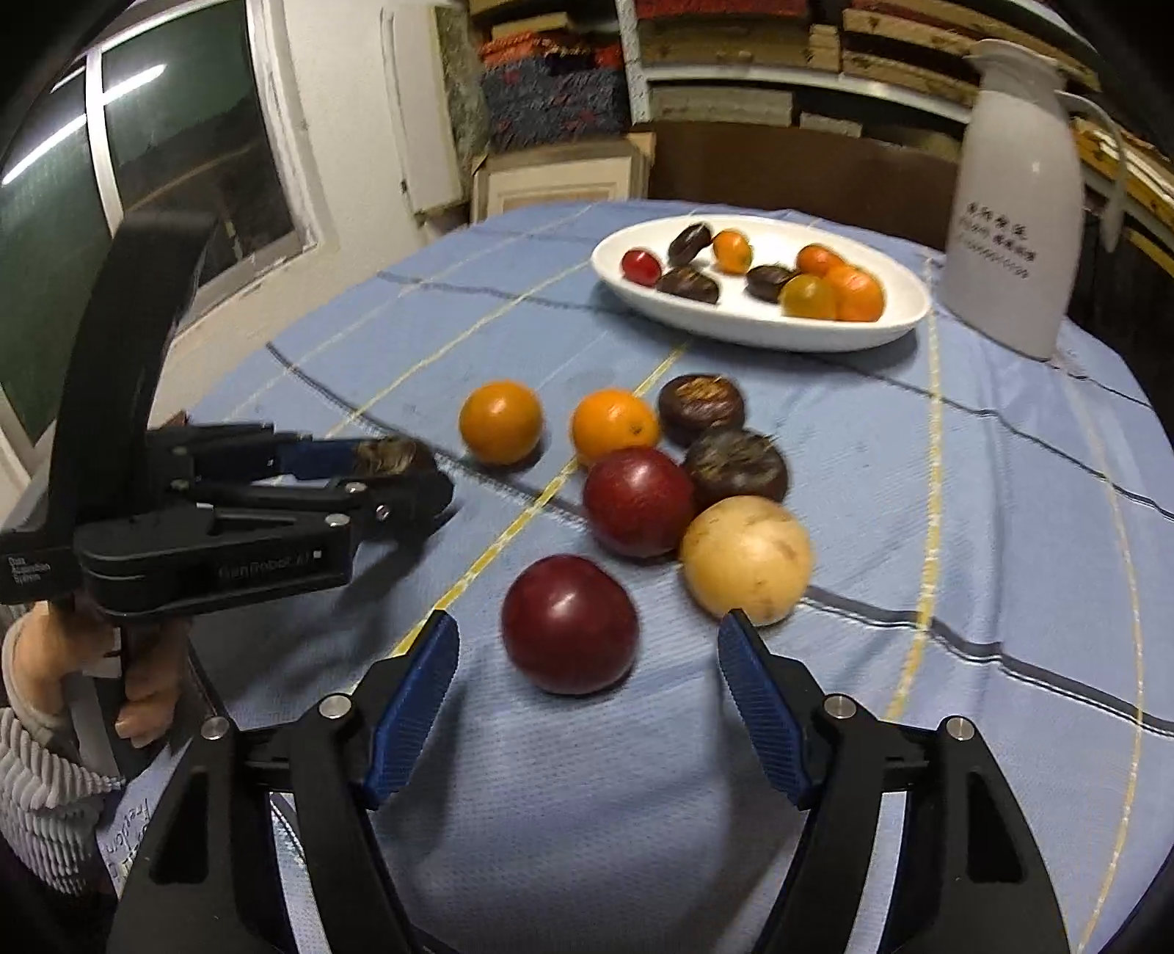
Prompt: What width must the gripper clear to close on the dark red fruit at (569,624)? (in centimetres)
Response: I'd estimate 4.1 cm.

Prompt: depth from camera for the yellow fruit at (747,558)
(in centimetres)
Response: The depth is 12.4 cm.

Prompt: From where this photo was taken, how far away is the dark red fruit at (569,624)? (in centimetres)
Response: Estimated at 11.1 cm.

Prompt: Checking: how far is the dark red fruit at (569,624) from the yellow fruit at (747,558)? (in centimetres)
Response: Roughly 5.4 cm.

